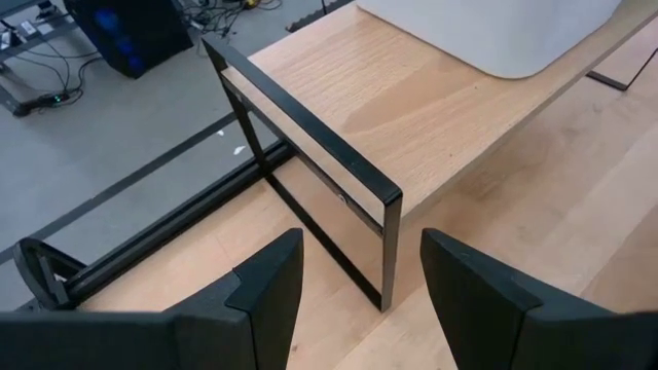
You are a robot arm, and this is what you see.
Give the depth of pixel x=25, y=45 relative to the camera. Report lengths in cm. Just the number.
208.6
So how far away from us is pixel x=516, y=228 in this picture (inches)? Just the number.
12.6
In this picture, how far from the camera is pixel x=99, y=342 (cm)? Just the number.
3.6
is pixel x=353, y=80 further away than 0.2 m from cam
Yep
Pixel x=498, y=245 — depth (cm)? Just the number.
31.4
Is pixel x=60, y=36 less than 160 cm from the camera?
Nope
